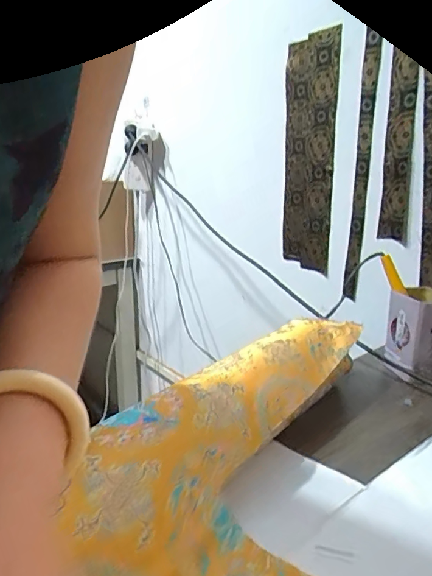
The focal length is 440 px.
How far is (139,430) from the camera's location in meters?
0.36

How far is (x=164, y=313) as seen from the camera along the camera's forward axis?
48.25 inches

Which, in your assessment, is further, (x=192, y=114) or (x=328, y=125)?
(x=192, y=114)

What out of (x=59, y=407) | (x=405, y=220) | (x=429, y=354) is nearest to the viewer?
(x=59, y=407)

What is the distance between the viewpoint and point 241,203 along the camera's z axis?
92.5 centimetres

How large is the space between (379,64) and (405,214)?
235 mm

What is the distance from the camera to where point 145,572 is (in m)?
0.29

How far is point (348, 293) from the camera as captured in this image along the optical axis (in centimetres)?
72.5

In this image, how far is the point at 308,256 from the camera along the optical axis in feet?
2.61

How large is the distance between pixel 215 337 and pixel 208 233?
246mm

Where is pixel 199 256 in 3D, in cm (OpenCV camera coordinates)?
(-4.0, -7.7, 106.5)

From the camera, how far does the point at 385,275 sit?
0.60 meters

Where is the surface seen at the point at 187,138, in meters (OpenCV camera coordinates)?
(-0.066, -0.347, 1.033)

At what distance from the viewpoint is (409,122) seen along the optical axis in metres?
0.62

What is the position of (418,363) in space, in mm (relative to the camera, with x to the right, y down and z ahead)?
(258, 96, 566)

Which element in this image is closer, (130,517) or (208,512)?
(130,517)

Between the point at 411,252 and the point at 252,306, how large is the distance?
1.233 feet

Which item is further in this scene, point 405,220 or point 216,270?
point 216,270

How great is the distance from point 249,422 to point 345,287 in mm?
389

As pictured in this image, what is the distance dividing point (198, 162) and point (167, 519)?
826 millimetres

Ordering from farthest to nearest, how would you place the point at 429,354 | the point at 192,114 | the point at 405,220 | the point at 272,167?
the point at 192,114, the point at 272,167, the point at 405,220, the point at 429,354

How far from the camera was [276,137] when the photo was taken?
0.83 metres

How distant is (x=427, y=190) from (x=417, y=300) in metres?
0.15
